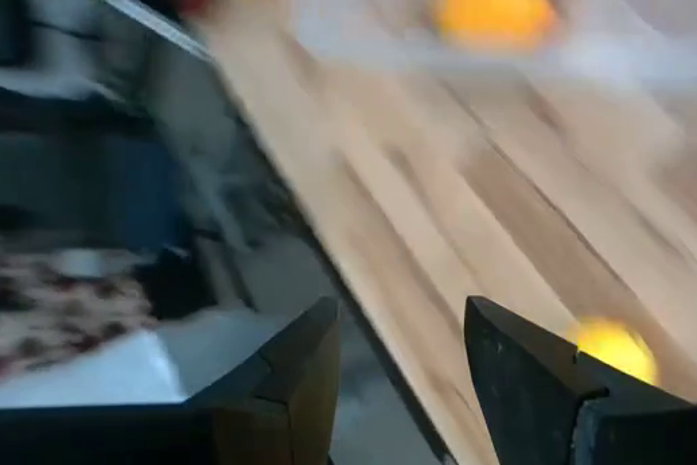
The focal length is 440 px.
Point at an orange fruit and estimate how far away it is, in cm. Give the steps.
Position in the image: (483, 23)
Edge pixels: (436, 22), (555, 22)
Size in the image = 555 - 436 = 119 px
True size ~ 8.4 cm
Depth = focal length * true size / size in the image = 440 * 8.4 / 119 = 31.1 cm
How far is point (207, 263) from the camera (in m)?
2.02
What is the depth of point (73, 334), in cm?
186.3
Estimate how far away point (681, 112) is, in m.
0.26
